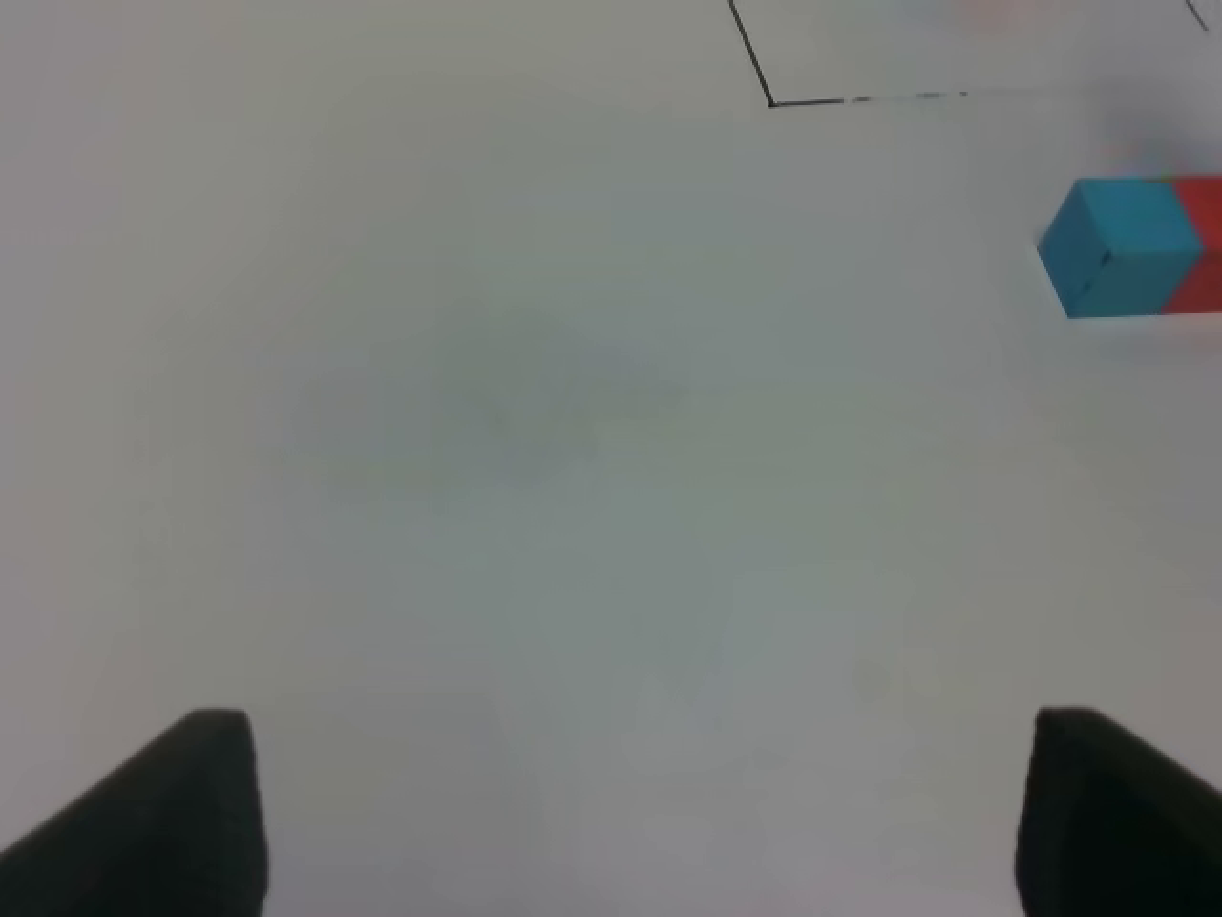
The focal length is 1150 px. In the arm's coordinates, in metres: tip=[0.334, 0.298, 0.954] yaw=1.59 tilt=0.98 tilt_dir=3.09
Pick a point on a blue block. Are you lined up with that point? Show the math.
Blue block: pixel (1121, 247)
Going straight down, the gripper lands: below the image
Error right in the image ≈ 0.187 m
Error up in the image ≈ 0.236 m
Image right, in the arm's axes = (cos(yaw), sin(yaw)) = (cos(1.59), sin(1.59)) = (-0.019, 1.000)
Image up, in the arm's axes = (-sin(yaw), cos(yaw)) = (-1.000, -0.019)
Move = error right * image right + error up * image up = 0.187 * (-0.019, 1.000) + 0.236 * (-1.000, -0.019) = (-0.240, 0.183) m
Target = tip + move = (0.334, 0.298) + (-0.240, 0.183) = (0.094, 0.481) m
Length of the move = sqrt((-0.240)^2 + 0.183^2) = 0.302 m
Lined up (within 0.02 m)? 0.302 >= 0.02, so no
